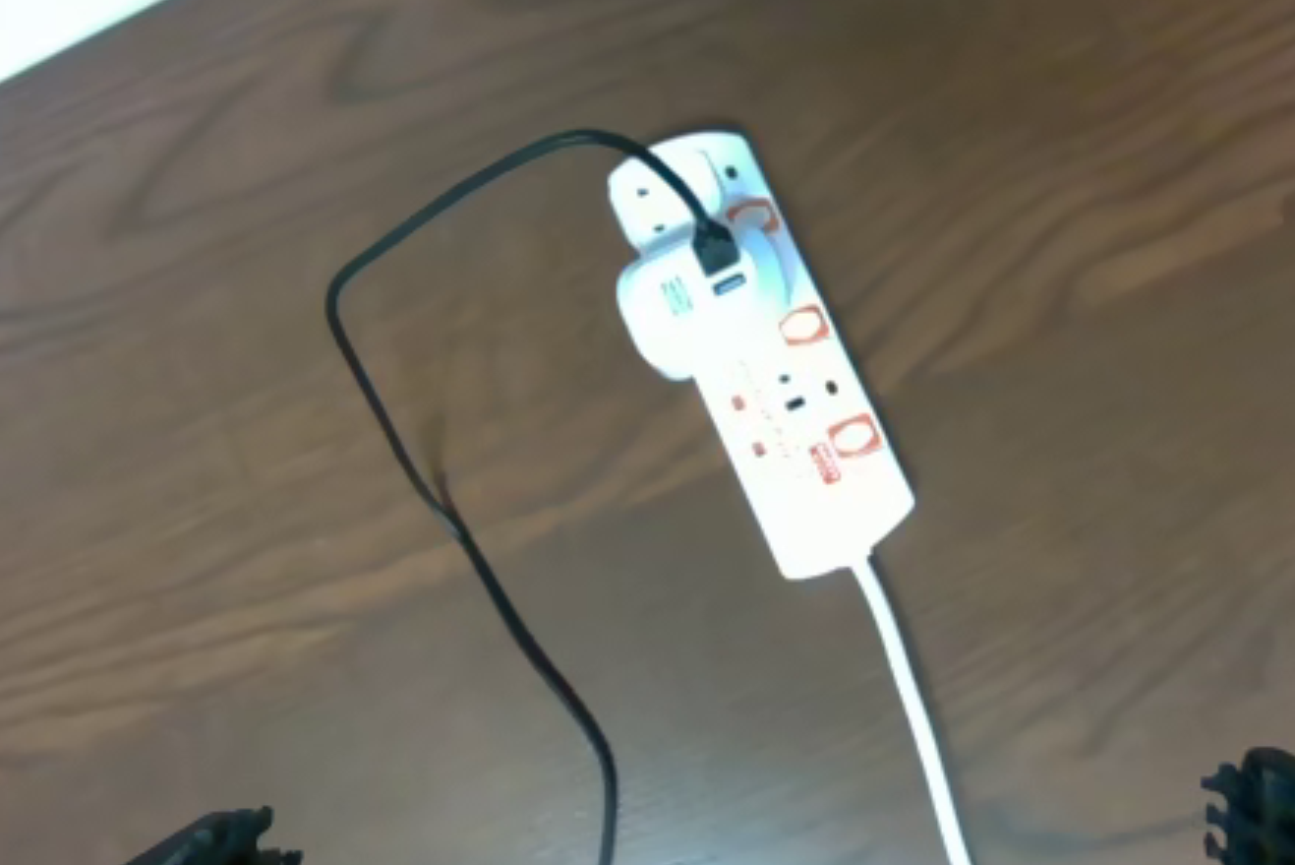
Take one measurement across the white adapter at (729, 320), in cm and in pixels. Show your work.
Real size ≈ 18.9 cm
Edge pixels: (663, 180), (846, 567)
Size in pixels = sqrt((846 - 663)^2 + (567 - 180)^2) = 428 px
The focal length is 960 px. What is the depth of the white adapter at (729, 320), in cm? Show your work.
Distance from the camera = focal length * real size / size in pixels = 960 * 18.9 / 428 = 42.4 cm
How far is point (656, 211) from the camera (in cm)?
42.6
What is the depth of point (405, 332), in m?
0.469
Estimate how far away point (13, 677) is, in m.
0.481
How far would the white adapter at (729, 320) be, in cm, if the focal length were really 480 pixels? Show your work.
Distance from the camera = focal length * real size / size in pixels = 480 * 18.9 / 428 = 21.2 cm
